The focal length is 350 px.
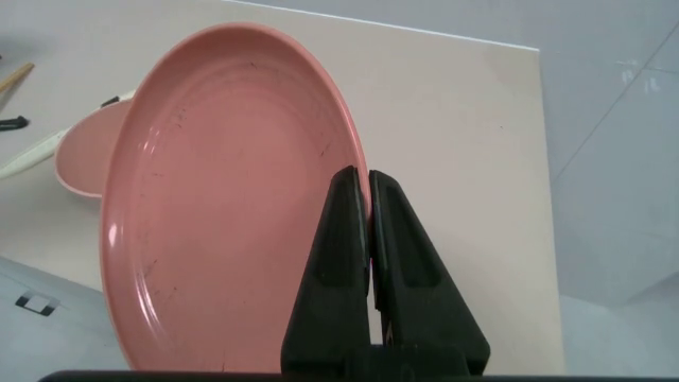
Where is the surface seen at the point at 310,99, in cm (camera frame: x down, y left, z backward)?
(-3.8, 1.1, -14.7)

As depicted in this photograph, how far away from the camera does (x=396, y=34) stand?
2.077ft

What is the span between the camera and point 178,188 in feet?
0.608

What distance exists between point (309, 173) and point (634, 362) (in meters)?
1.295

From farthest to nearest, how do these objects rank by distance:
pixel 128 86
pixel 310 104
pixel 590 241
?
pixel 590 241, pixel 128 86, pixel 310 104

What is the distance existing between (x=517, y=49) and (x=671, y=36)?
0.209m

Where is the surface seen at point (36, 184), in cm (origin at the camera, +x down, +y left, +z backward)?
(-0.6, 36.8, -42.7)

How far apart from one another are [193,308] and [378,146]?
1.205 ft

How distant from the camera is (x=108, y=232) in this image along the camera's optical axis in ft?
0.621

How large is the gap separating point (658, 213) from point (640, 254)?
6.61 inches

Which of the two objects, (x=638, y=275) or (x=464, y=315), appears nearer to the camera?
(x=464, y=315)

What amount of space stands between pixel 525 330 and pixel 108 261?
1.157ft

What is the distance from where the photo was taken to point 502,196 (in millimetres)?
441

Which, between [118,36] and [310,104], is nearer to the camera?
[310,104]

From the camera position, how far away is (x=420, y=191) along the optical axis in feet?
1.458

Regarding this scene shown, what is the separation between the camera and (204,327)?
16.8 centimetres

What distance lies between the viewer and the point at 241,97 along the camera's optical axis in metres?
0.168

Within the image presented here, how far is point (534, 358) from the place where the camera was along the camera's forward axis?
31.8cm

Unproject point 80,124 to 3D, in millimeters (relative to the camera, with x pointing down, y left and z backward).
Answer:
(-69, 273, -370)

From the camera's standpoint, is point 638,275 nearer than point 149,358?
No

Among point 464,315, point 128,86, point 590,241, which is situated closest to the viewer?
point 464,315

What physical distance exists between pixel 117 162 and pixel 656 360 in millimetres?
1392

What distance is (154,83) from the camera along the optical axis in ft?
0.581
